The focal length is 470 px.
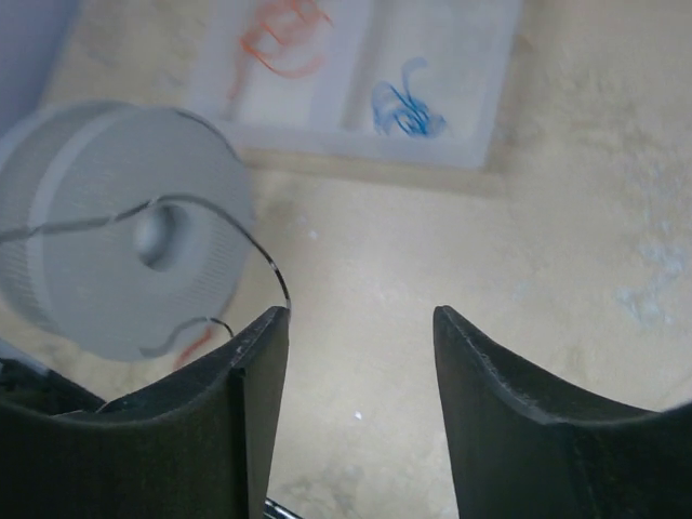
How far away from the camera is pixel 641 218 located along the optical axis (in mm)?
327

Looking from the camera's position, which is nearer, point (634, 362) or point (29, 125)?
point (634, 362)

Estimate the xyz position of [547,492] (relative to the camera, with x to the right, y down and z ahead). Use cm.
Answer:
(2.6, 3.0, 5.8)

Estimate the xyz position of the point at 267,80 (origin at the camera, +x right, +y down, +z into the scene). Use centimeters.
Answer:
(-8.1, -18.7, 49.6)

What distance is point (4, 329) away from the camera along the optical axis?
23.45 inches

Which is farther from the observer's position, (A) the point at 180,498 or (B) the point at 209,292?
(B) the point at 209,292

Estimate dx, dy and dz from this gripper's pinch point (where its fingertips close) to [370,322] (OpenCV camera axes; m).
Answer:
(0.017, 0.036, 0.248)

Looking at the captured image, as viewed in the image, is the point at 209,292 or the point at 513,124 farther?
the point at 209,292

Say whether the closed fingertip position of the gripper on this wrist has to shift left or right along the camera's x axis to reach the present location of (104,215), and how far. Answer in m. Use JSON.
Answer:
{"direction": "left", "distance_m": 0.166}

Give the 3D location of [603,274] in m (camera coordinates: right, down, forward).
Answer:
(0.187, 0.011, 0.330)

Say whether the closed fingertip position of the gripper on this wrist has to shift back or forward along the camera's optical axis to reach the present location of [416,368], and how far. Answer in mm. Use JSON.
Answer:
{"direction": "forward", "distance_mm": 224}

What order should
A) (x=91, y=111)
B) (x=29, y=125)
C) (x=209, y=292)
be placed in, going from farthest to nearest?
(x=209, y=292)
(x=91, y=111)
(x=29, y=125)

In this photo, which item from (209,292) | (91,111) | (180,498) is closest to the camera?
(180,498)

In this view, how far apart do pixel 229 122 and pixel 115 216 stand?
0.214 meters

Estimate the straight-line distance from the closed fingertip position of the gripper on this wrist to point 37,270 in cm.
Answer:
24.3

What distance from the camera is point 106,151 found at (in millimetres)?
313

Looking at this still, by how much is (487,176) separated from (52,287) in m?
0.322

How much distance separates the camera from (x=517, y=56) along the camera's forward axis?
0.391 meters

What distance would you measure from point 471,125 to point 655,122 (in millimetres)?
135

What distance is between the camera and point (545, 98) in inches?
14.74

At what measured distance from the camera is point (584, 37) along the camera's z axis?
0.371 metres

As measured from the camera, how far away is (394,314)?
390mm

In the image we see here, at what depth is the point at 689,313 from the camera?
0.996ft

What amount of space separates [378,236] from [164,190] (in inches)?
6.93

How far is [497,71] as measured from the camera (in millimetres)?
394

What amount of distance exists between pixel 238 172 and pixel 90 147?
0.141 meters

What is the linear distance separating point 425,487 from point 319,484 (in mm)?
91
